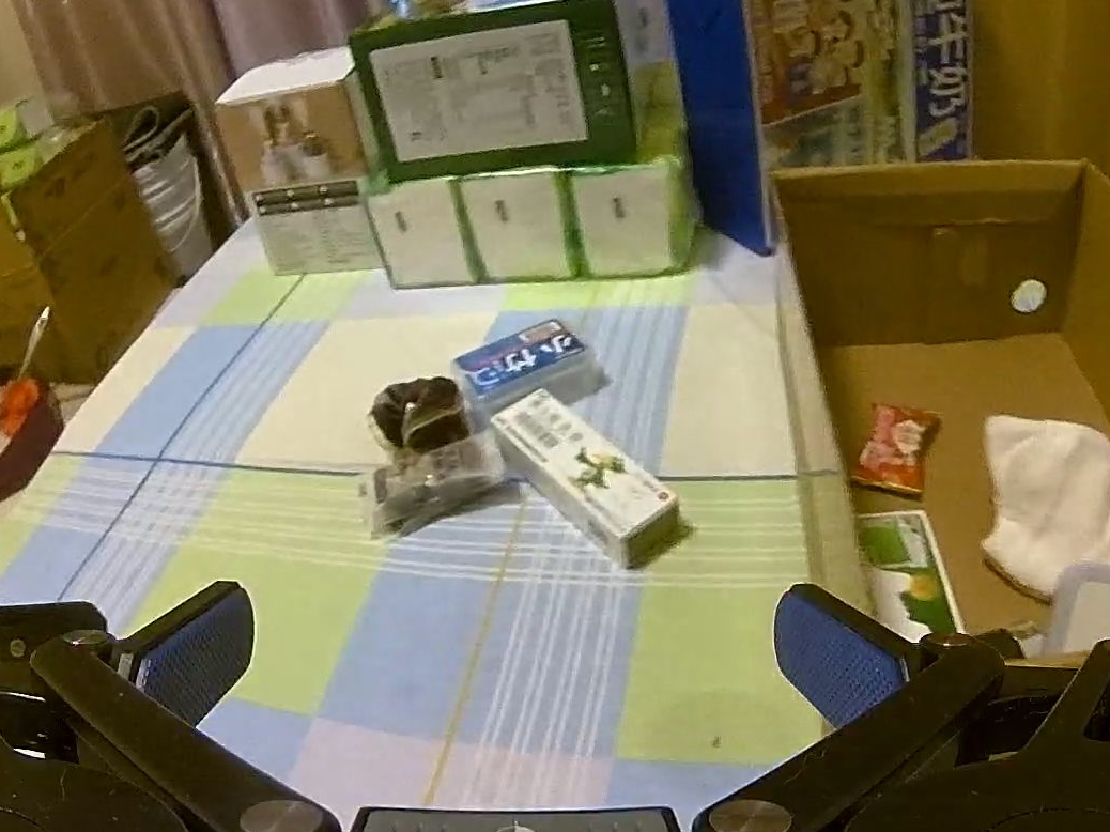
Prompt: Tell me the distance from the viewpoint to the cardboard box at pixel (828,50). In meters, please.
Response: around 0.542 meters

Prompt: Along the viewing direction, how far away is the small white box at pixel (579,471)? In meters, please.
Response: around 0.436 meters

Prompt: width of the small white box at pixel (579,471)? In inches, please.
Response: around 1.8 inches

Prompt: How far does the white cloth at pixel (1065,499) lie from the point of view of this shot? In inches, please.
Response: around 12.5 inches

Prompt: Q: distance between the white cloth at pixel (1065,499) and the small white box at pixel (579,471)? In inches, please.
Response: around 10.2 inches

